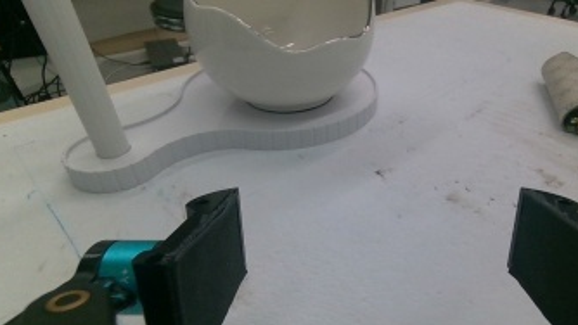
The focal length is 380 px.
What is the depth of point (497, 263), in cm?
19.8
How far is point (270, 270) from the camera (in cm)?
19.1
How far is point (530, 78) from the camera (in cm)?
39.0
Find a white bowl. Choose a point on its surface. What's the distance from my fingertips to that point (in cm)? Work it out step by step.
Where the fingertips would meet: pixel (376, 232), depth ≈ 11.4 cm
White bowl: pixel (281, 49), depth ≈ 23.1 cm
Forward = object depth - fingertip depth = 23.1 - 11.4 = 11.7 cm
Right of the fingertips ≈ -4.9 cm
Down from the fingertips ≈ -10.5 cm
Total distance = √(forward² + right² + down²) = √(11.7² + (-4.9)² + (-10.5)²) = 16.5 cm
